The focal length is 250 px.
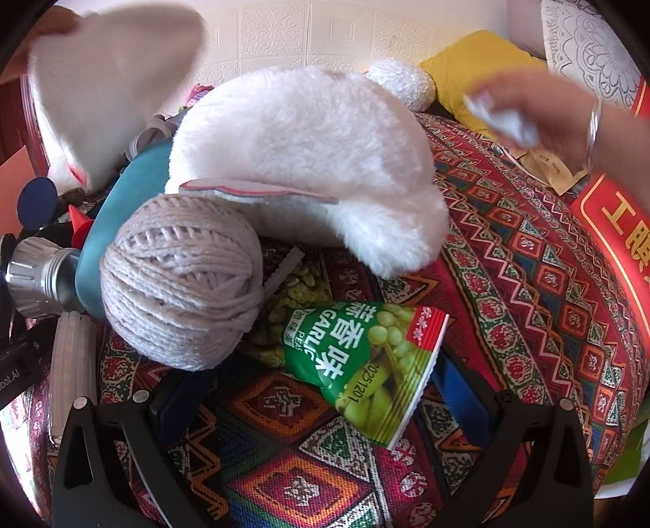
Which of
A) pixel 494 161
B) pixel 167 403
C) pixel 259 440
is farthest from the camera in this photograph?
pixel 494 161

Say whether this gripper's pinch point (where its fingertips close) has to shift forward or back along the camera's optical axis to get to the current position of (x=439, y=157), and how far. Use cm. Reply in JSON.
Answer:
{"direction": "forward", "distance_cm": 14.7}

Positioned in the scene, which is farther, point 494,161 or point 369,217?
point 494,161

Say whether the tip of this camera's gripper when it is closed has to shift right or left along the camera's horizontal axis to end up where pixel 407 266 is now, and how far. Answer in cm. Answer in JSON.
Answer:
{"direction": "right", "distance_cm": 3.2}

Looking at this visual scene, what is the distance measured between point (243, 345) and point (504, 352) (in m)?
0.140

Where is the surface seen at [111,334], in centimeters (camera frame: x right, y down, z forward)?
(-12.2, 3.8, 10.4)

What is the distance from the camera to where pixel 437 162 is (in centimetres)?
26.3

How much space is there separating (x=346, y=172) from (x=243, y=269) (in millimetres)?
49

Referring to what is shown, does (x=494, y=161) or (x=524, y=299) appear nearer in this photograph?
(x=524, y=299)

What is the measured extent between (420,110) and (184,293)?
0.703 m

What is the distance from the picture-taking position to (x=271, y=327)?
0.331ft

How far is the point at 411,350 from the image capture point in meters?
0.081

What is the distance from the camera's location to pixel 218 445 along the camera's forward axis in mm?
80

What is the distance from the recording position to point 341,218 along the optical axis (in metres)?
0.088

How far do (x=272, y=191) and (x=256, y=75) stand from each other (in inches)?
2.35

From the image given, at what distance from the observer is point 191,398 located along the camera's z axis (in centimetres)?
7.4

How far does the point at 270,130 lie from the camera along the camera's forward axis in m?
0.077

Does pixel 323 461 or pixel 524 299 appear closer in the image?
pixel 323 461

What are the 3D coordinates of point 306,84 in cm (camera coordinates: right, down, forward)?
(-0.6, -7.3, 8.0)

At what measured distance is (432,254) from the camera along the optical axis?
9.1 cm

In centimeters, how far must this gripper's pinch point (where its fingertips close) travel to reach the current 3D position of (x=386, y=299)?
3.9

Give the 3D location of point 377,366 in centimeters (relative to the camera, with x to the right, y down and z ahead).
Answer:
(1.9, 3.3, 7.9)

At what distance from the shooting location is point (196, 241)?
70 millimetres

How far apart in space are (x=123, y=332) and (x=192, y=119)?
0.308 ft

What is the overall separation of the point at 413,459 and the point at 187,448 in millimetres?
96

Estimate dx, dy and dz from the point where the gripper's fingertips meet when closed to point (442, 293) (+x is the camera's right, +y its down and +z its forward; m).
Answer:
(0.069, -0.022, 0.005)

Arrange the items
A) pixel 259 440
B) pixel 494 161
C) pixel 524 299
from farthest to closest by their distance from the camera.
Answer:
pixel 494 161
pixel 524 299
pixel 259 440
